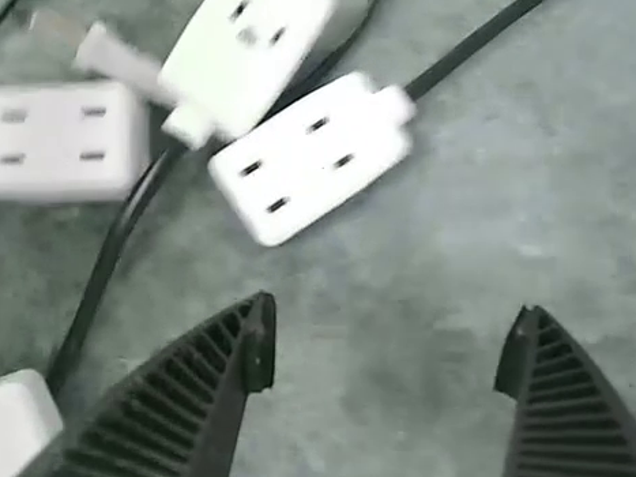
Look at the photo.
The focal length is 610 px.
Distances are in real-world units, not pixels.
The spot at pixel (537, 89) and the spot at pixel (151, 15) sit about 12.4cm from each other.
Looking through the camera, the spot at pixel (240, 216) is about 18.2cm away.
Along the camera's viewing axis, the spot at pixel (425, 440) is 17.6cm out.
